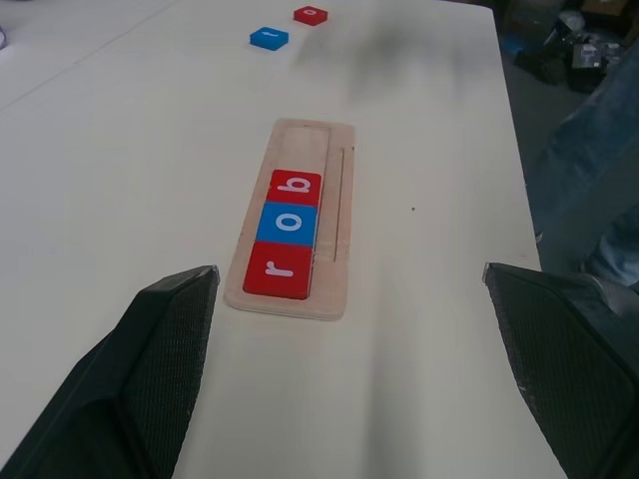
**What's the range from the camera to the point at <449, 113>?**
37.4 centimetres

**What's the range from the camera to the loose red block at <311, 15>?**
50.0 centimetres

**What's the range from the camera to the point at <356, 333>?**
20.7 centimetres

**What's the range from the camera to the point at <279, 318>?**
21.0 centimetres

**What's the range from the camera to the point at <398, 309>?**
21.8 centimetres

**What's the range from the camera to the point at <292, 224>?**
23.8 centimetres

